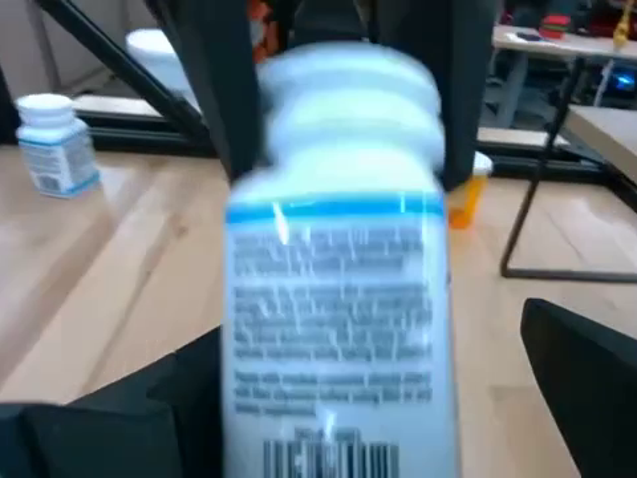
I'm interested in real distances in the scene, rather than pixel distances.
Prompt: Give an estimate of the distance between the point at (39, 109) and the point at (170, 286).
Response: 201 mm

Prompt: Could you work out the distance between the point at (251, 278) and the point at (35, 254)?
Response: 346 mm

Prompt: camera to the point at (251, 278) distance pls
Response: 72 mm

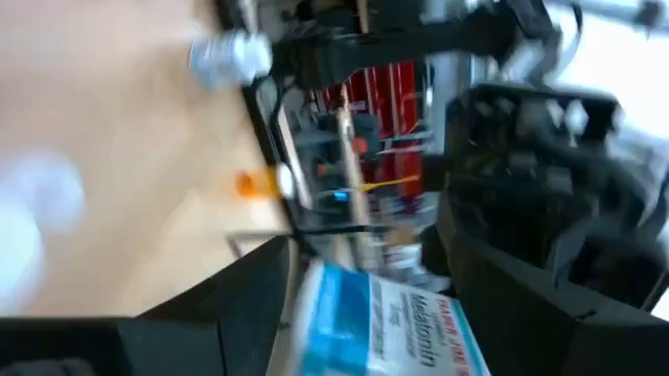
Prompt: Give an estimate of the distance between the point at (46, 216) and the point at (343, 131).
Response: 2322 mm

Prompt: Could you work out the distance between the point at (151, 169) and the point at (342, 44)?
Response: 296 mm

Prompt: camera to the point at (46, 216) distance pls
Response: 141 mm

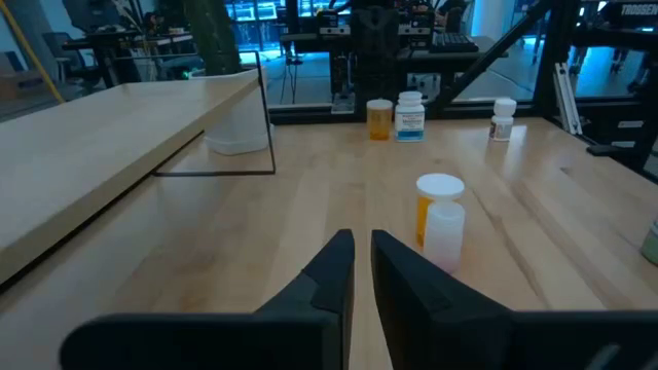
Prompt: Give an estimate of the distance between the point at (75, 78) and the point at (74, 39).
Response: 530 mm

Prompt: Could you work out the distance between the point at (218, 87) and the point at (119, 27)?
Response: 4669 mm

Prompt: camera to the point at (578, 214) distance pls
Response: 373 mm

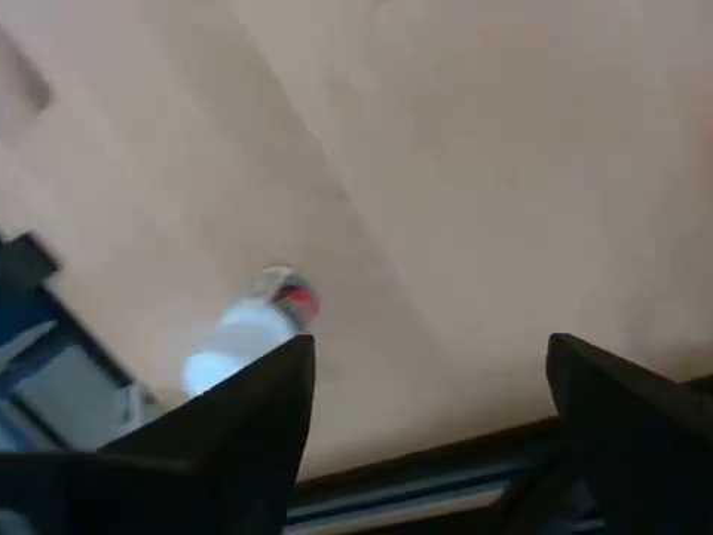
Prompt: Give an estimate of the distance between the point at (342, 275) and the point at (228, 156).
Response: 72 mm

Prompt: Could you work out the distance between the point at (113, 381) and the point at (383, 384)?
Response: 176 mm

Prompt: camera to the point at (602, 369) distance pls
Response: 82 mm

